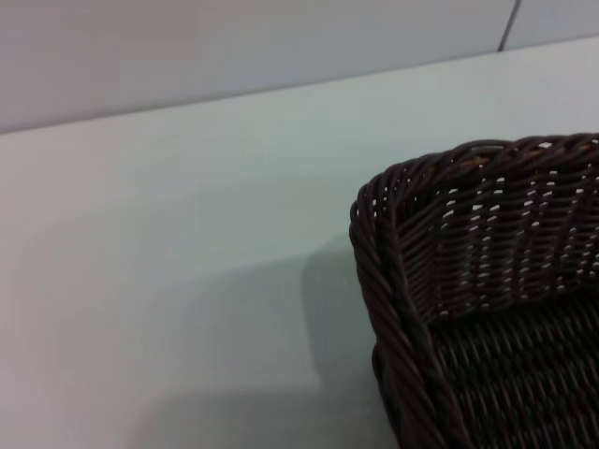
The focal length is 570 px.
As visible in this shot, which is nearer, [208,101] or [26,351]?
[26,351]

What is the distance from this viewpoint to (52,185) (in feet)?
1.430

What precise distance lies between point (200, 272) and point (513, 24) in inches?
13.78

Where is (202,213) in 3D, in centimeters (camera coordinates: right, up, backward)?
(-6.7, 1.0, -42.1)

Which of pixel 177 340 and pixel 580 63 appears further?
pixel 580 63

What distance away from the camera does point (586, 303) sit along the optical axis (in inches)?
15.05

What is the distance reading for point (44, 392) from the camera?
341 millimetres

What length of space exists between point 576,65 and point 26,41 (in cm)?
45.8

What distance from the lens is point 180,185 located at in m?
0.437

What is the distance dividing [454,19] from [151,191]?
287mm

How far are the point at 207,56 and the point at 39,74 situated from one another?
0.403 feet

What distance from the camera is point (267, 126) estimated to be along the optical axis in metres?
0.475

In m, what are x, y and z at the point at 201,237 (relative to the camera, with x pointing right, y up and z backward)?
(-0.066, -0.007, -0.408)

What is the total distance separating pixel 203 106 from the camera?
48.5cm

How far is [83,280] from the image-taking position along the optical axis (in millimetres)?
386

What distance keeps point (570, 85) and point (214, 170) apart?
31.9cm

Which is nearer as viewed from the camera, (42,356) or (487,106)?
(42,356)

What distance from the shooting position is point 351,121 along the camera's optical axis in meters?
0.478

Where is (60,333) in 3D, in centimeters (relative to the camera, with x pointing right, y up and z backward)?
(-14.7, -6.7, -36.3)

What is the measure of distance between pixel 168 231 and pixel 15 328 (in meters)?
0.115

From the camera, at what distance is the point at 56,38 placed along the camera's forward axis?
15.86 inches
